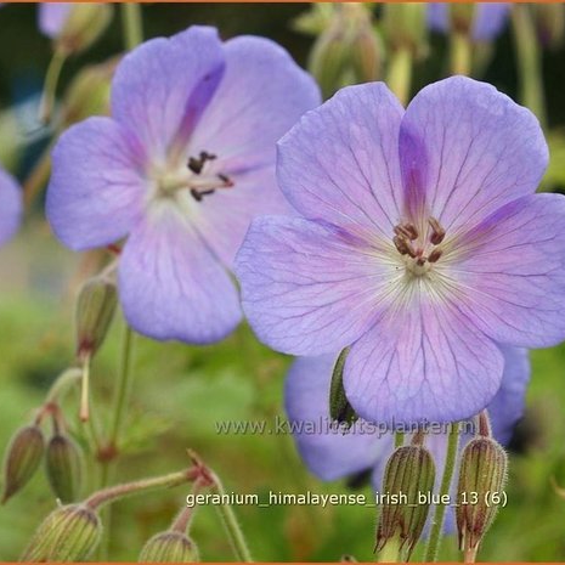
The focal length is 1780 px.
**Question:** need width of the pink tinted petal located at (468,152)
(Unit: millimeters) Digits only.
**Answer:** 20

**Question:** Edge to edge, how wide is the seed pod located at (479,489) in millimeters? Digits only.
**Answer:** 6

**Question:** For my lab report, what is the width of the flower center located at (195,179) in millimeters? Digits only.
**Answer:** 7

